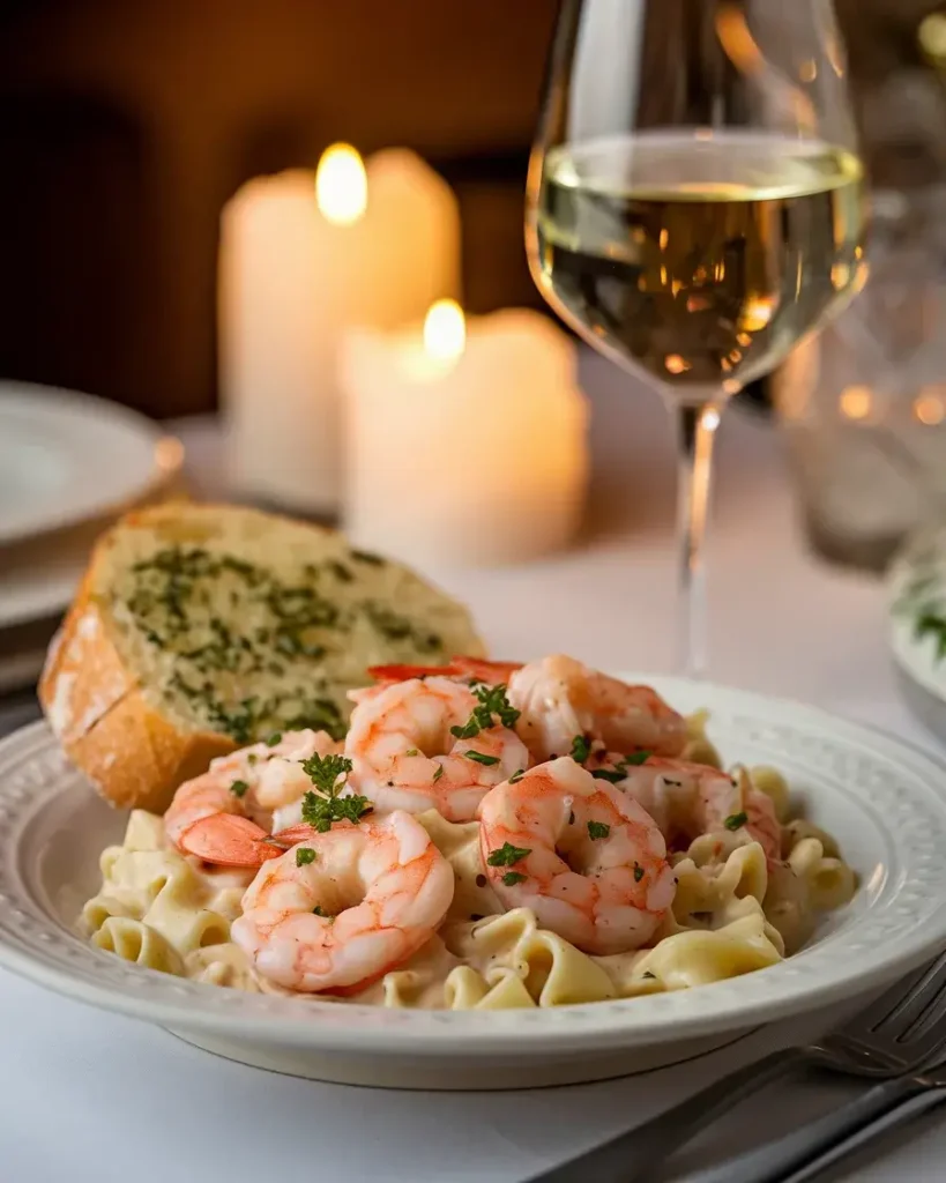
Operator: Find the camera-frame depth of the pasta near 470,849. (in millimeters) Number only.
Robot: 669
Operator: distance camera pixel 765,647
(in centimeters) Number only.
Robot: 102.5
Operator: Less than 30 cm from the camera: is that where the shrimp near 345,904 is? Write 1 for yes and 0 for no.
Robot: 0
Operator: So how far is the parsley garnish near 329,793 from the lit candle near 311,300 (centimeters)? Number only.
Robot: 58.8
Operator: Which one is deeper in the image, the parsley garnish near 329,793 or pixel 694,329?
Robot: pixel 694,329
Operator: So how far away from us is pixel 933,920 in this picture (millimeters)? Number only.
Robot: 655
